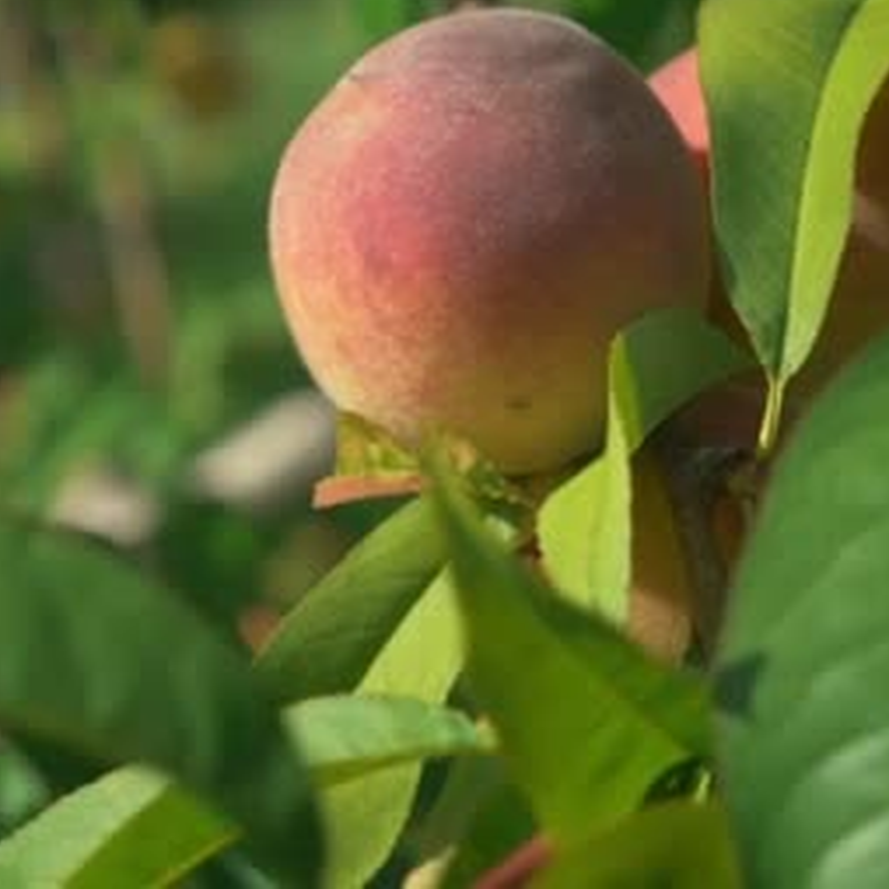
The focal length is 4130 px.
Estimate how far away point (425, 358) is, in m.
0.602
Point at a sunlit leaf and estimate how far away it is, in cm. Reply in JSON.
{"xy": [799, 134], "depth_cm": 58.4}
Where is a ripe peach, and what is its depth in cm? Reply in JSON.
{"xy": [484, 232], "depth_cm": 59.6}
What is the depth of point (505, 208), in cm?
59.6
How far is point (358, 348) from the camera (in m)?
0.609
